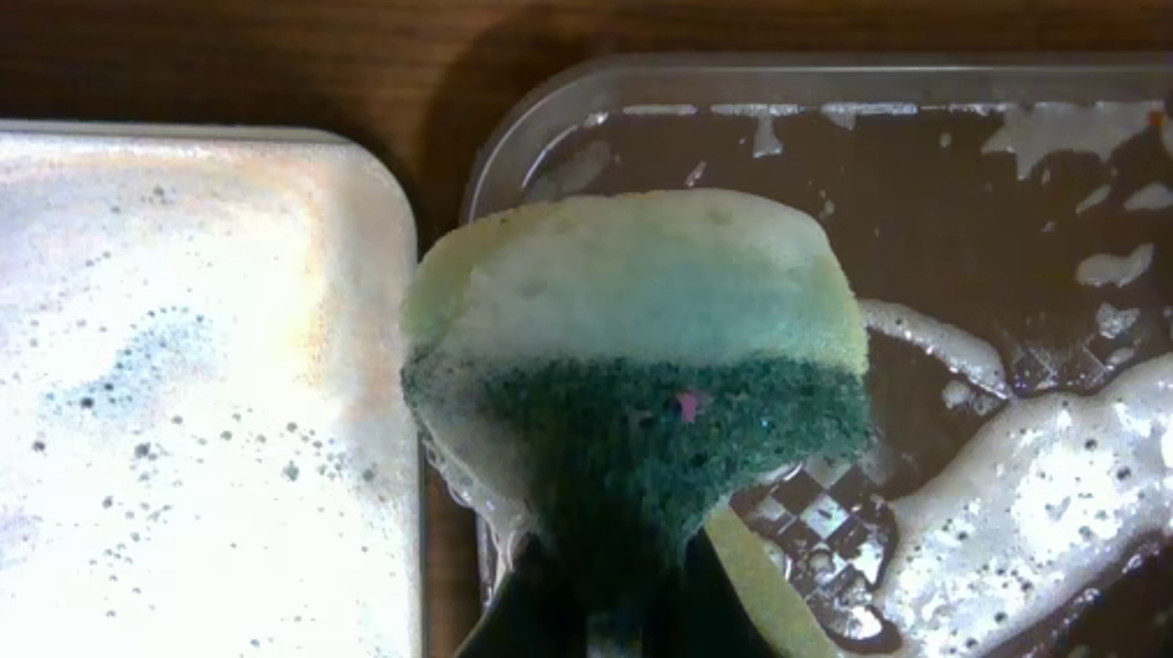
(1) Where should a robot be, left or right of the wet tray seen at (1055, 198), to pull it away from the side edge of the picture it's nearest?
Solution: left
(2) To reach the wet tray seen at (1055, 198) from the image centre, should the gripper move away from or towards the image's right edge?
Solution: towards
